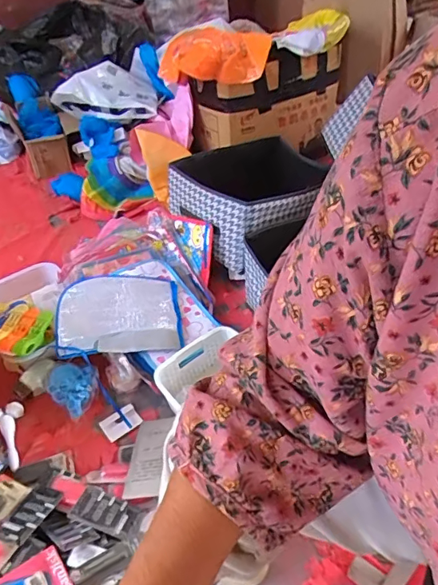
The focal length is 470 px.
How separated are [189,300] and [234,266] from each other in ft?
0.479

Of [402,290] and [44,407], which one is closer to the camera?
[402,290]

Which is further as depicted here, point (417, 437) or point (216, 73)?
point (216, 73)

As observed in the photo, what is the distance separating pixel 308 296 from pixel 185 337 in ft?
2.484

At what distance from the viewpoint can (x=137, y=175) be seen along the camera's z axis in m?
1.571

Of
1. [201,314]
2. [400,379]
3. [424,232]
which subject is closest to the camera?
[424,232]

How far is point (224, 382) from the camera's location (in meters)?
0.341

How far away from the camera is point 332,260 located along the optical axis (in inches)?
10.06

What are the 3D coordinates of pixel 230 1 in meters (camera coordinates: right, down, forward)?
(0.056, -1.401, 2.269)

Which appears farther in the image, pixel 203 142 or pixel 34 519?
pixel 203 142

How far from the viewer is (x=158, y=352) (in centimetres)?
98.0

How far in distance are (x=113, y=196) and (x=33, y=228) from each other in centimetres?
26.3

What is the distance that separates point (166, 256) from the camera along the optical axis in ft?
3.847

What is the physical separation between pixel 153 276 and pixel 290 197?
369mm

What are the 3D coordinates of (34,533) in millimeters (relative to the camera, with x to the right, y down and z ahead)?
(-278, 364, 708)

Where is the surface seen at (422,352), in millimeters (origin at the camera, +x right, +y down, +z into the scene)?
(107, 32, 244)

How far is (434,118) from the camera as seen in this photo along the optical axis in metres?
0.191

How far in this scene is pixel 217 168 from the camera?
1.316 meters

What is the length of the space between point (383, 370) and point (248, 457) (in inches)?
4.24

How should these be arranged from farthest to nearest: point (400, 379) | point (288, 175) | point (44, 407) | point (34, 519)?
1. point (288, 175)
2. point (44, 407)
3. point (34, 519)
4. point (400, 379)

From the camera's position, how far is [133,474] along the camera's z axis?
787 millimetres

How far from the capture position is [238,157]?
135.9 centimetres
